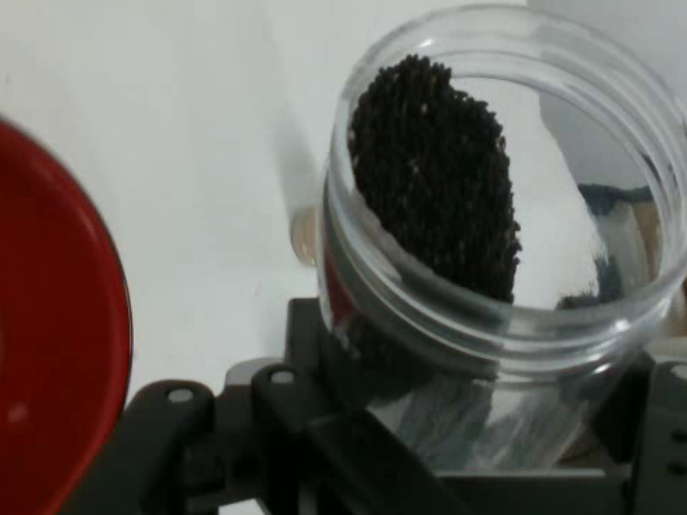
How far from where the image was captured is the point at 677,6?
38.63 inches

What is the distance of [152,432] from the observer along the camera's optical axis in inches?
5.05

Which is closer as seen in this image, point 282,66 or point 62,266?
point 62,266

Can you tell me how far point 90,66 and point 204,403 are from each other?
28.9 centimetres

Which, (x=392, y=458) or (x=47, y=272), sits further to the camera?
(x=47, y=272)

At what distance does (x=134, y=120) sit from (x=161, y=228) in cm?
5.4

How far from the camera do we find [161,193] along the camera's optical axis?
41.5 cm

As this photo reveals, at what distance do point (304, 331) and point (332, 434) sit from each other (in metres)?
0.054

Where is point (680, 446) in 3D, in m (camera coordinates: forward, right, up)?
(0.121, 0.046, -0.026)

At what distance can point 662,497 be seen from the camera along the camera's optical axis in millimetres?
109

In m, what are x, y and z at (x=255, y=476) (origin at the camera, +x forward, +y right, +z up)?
(0.142, -0.015, -0.036)

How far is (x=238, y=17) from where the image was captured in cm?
47.2

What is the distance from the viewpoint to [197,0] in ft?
1.470

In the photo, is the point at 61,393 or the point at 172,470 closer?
the point at 172,470

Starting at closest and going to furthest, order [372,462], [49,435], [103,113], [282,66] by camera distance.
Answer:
[372,462], [49,435], [103,113], [282,66]

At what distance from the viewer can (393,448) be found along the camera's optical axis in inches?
4.51

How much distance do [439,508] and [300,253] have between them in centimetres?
38.7

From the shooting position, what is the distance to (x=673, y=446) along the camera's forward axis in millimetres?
120

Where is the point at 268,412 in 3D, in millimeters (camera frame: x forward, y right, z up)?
(137, -12, -25)

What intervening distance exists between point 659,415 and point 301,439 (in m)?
0.053

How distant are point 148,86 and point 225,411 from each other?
30.1 centimetres

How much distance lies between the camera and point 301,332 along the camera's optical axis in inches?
6.72

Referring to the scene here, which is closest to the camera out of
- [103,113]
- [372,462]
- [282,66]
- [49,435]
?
[372,462]
